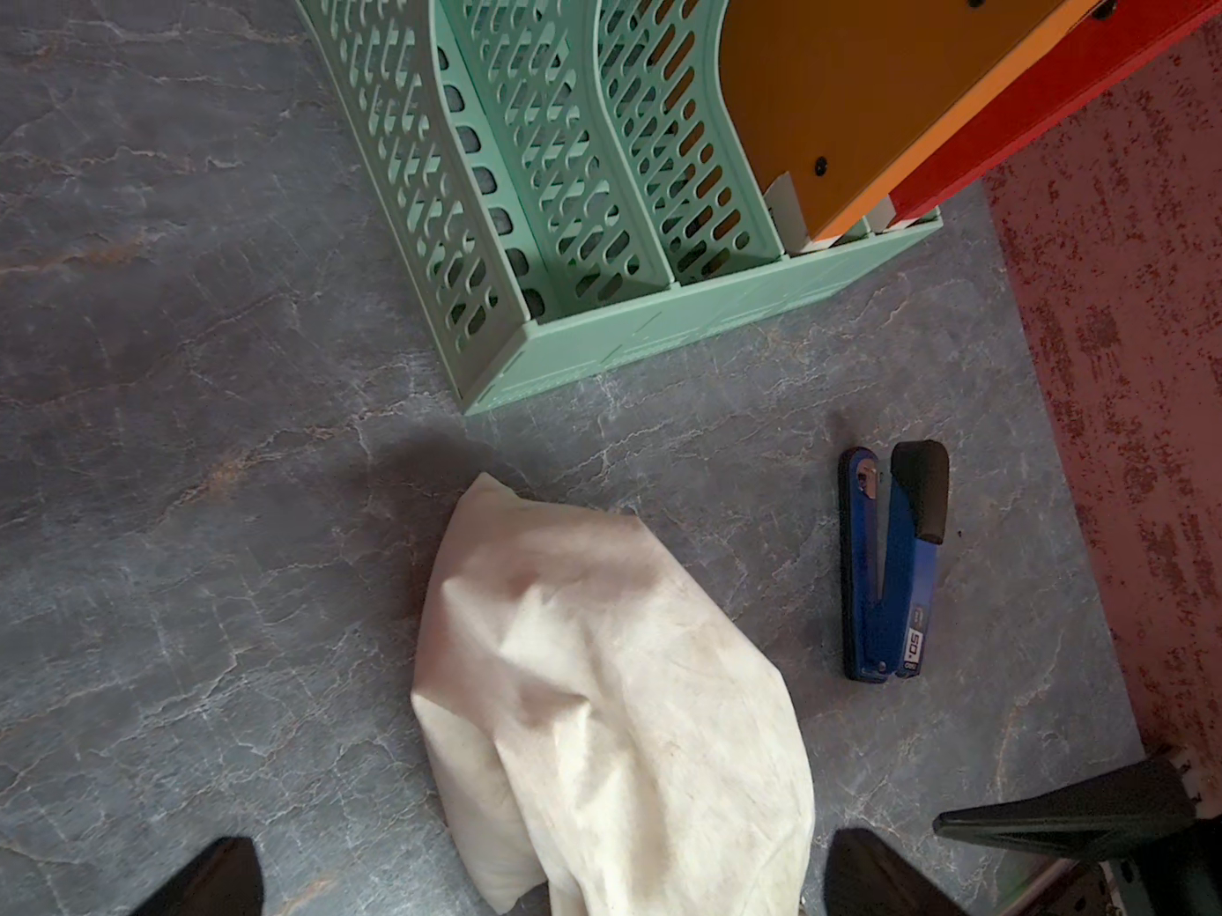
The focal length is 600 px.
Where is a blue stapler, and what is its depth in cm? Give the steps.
Location: (886, 607)
Opposite edges: (893, 450), (893, 675)
Apparent span = 675 - 450 = 225 px
True span ~ 14.2 cm
Distance from the camera = focal length * true span / apparent span = 600 * 14.2 / 225 = 37.9 cm
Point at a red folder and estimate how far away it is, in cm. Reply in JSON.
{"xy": [1122, 41], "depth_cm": 25.0}
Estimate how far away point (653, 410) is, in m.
0.370
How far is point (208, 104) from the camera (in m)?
0.284
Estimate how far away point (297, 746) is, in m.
0.255
